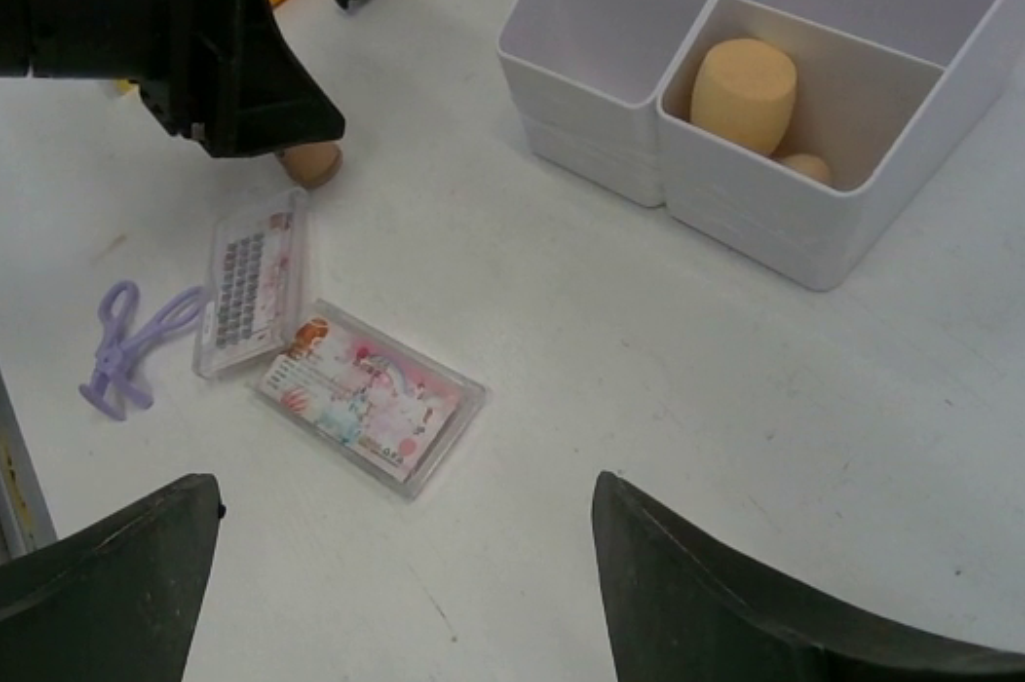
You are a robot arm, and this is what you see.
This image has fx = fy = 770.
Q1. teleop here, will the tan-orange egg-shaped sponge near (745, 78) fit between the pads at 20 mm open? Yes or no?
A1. No.

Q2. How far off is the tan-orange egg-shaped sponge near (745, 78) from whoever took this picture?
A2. Roughly 301 mm.

